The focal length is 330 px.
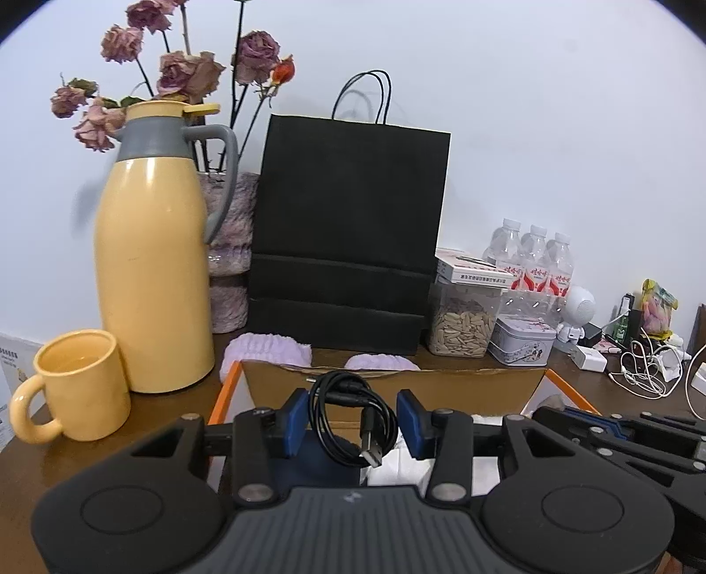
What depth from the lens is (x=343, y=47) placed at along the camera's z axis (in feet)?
1.34

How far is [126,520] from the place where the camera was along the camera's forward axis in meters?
0.04

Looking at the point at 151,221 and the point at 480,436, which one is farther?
the point at 151,221

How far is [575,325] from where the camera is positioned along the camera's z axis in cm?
55.4

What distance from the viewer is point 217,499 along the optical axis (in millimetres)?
55

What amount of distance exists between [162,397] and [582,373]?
63.7 centimetres

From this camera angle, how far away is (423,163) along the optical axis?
39.0cm

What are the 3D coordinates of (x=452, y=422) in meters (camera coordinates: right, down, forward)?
(0.031, 0.032, 0.095)

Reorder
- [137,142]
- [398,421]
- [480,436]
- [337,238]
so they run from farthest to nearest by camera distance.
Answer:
1. [337,238]
2. [137,142]
3. [398,421]
4. [480,436]

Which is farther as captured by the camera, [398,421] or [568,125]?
[568,125]

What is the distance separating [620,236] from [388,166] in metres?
0.58

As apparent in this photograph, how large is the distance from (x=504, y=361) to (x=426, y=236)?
0.765 ft

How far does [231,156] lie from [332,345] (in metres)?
0.29

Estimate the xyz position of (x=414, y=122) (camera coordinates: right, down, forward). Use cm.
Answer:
(10.2, -32.6, 46.8)

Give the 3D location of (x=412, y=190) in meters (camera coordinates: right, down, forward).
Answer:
(0.078, -0.169, 0.404)

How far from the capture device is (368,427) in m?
0.14

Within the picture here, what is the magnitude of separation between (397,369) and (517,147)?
47.1cm

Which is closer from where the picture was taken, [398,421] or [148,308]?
[398,421]

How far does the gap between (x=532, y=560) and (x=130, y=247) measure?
339 mm

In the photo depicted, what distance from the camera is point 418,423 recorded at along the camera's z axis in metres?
0.11

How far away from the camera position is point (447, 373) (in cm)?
30.0

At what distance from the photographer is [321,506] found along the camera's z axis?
5.6 cm

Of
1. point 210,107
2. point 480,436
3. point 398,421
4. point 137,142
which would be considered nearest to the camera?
point 480,436
